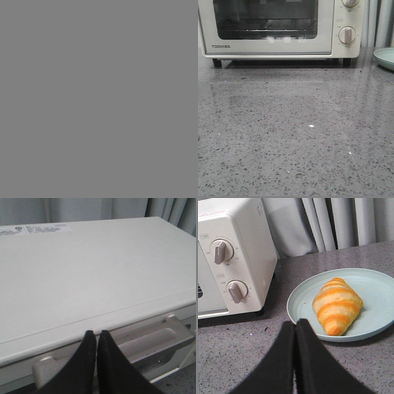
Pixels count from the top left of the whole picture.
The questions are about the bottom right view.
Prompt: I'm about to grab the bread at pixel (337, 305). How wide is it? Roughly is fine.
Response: 8 centimeters

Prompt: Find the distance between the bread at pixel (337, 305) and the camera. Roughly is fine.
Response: 38 centimeters

